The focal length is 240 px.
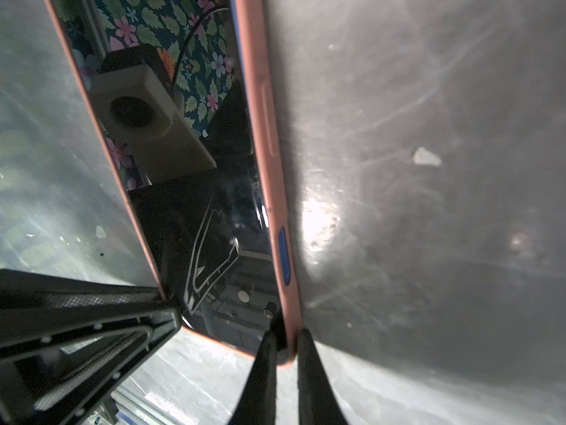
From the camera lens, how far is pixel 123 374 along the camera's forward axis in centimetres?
11.1

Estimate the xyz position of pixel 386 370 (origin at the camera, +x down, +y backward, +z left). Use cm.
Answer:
(5.5, -9.0, -3.8)

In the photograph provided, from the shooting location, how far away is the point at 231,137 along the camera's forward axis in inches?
3.15

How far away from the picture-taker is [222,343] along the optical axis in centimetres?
12.0

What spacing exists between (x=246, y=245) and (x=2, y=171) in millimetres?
223

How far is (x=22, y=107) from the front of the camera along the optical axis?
0.435 ft

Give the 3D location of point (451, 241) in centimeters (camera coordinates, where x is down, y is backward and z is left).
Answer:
(0.7, -6.2, -4.4)

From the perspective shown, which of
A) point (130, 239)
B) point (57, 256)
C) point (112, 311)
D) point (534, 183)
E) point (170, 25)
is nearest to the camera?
point (534, 183)

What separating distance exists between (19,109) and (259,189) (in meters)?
0.160

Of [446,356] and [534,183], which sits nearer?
[534,183]

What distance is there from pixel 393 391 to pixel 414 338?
2.9cm

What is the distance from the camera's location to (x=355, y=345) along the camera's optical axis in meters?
0.092

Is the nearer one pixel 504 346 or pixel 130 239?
pixel 504 346

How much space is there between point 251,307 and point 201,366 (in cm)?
8.9

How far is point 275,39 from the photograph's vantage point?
0.201 ft

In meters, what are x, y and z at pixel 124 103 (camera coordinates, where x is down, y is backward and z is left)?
(-0.035, -0.080, 0.054)

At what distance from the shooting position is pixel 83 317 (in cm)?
9.8

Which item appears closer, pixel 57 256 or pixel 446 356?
pixel 446 356

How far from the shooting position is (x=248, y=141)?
78 mm

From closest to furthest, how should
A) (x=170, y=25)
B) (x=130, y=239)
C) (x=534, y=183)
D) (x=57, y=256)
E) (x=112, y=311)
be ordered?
(x=534, y=183)
(x=170, y=25)
(x=112, y=311)
(x=130, y=239)
(x=57, y=256)

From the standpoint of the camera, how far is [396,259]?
2.78 inches

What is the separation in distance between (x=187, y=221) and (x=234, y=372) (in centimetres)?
9.6

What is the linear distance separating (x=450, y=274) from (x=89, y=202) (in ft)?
0.587
